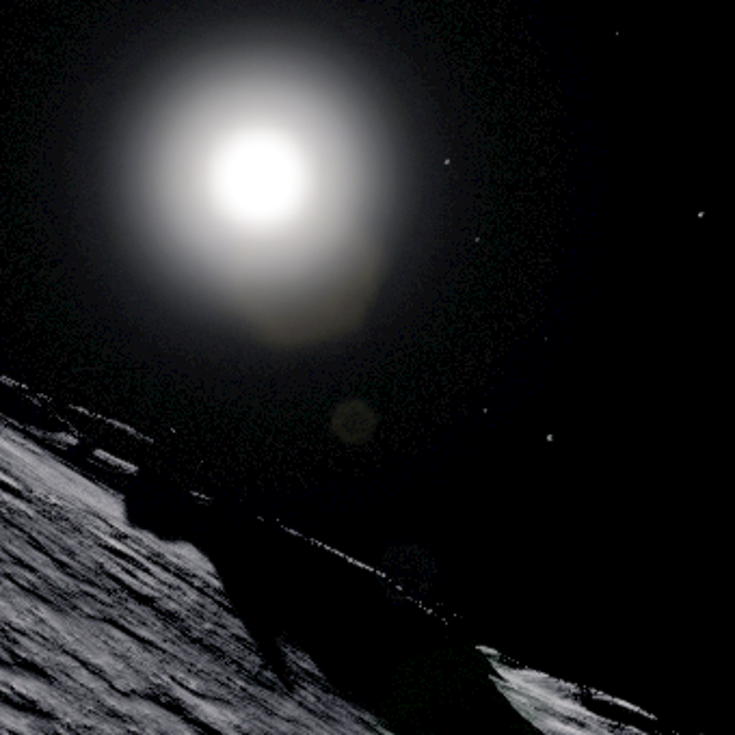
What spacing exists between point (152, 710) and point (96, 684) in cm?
87

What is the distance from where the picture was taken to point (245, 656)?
607 inches

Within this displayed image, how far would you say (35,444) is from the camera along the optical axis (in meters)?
32.1

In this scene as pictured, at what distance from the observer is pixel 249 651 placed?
16.1 metres

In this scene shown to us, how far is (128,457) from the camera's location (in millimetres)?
48549

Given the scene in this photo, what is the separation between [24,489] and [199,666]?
9.61m

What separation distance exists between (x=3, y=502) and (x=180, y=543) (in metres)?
12.0

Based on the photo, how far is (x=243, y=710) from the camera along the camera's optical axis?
11385 millimetres

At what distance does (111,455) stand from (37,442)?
12336 millimetres

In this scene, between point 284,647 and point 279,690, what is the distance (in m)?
5.24

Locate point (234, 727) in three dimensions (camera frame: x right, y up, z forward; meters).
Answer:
(-2.14, -5.81, 10.28)

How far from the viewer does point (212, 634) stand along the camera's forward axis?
51.1ft

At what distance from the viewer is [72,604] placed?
38.1 feet

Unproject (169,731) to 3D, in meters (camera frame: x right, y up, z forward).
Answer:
(-2.68, -4.95, 8.66)

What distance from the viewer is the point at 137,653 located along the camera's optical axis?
11.0 meters

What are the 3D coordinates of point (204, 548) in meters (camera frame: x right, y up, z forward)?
(-7.19, -8.15, 29.63)

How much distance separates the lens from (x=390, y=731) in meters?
16.8
